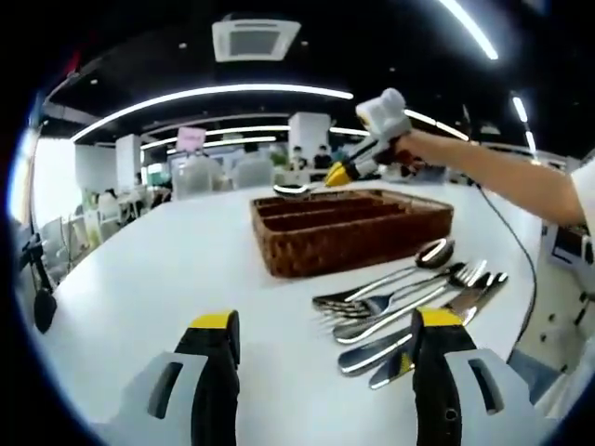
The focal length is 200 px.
How far off is the brown wicker tray at (349, 229) from whoever took this picture? -> 22.0 cm.
What's the distance to the point at (359, 317) from the camera position? -> 14.4 cm.
What's the as-the-crow-flies distance from the brown wicker tray at (349, 229) to the white table at (158, 270)? -> 26.2 cm.
Work out how much farther the point at (465, 191) lies from the camera than the point at (362, 379) does. -> 86.2 cm.
What's the straight distance from the point at (359, 317) over to the point at (253, 282)? -> 11.4 cm.
